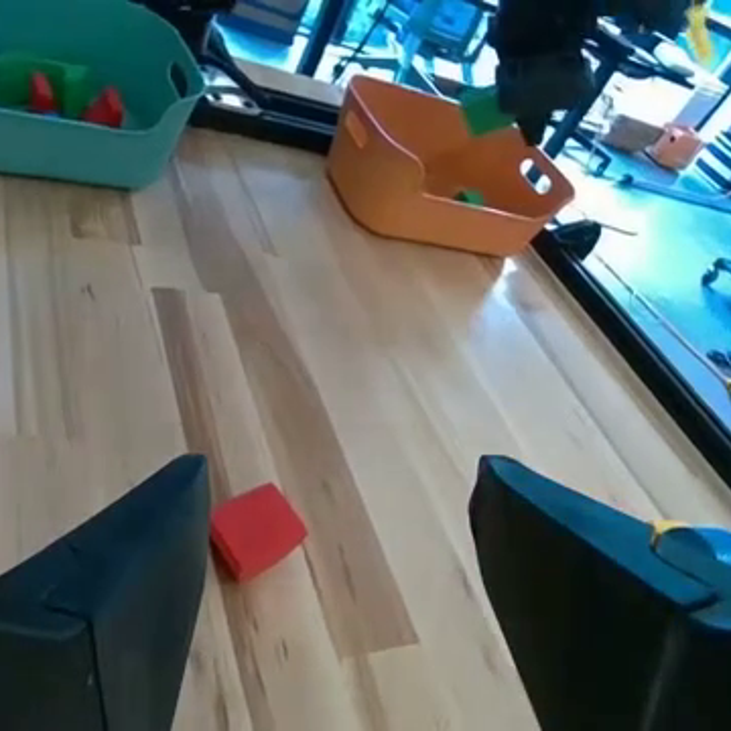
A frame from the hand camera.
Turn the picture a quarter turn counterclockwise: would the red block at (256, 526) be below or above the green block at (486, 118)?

below

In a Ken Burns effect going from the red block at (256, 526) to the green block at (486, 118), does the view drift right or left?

right

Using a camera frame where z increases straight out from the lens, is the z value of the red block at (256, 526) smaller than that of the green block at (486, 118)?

yes

